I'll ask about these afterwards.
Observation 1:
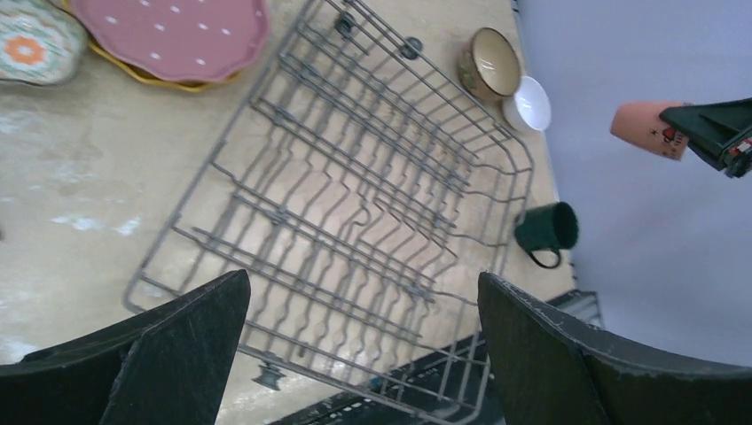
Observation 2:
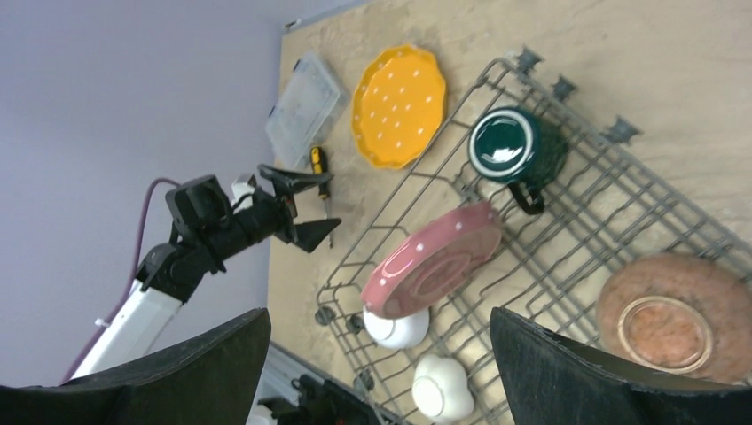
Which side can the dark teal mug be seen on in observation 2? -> right
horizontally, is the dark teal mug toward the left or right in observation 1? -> right
